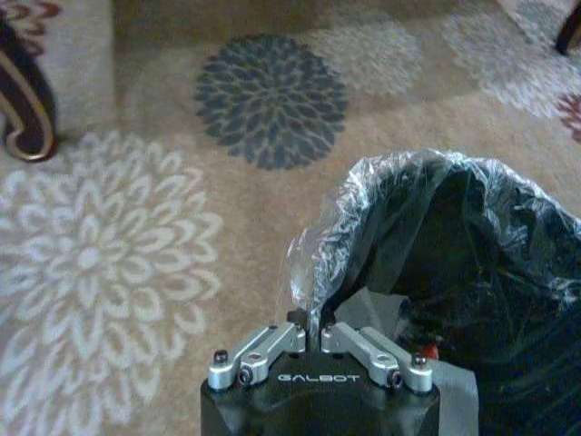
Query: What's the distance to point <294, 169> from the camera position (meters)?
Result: 0.637 meters.
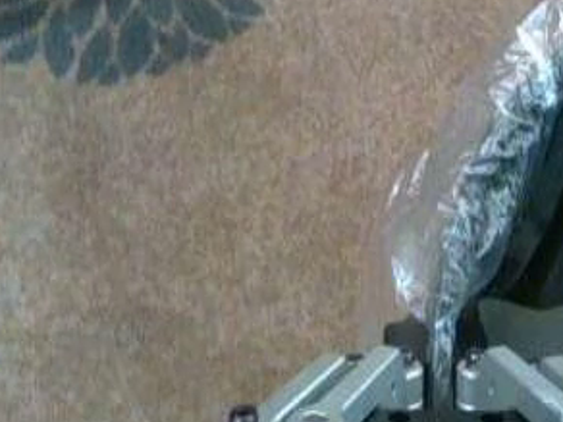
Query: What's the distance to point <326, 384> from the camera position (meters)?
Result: 0.154 meters.
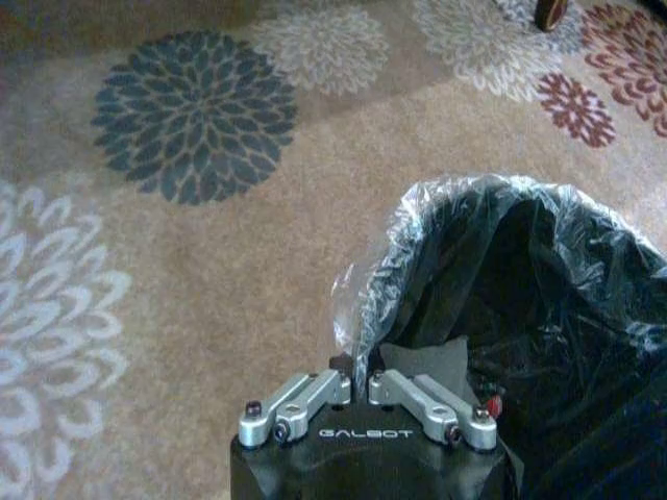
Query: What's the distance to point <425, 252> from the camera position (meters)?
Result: 0.210 meters.
